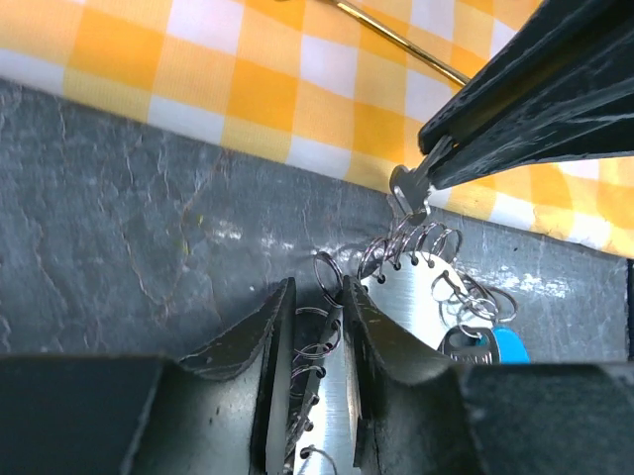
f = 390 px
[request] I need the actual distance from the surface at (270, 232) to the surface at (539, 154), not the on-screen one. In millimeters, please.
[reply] 97 millimetres
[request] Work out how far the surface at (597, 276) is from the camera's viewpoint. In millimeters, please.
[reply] 222 millimetres
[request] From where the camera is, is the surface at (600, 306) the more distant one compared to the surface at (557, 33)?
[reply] yes
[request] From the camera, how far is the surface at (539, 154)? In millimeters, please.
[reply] 118 millimetres
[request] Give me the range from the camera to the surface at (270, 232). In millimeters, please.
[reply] 154 millimetres
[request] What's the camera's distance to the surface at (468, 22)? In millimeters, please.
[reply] 202 millimetres
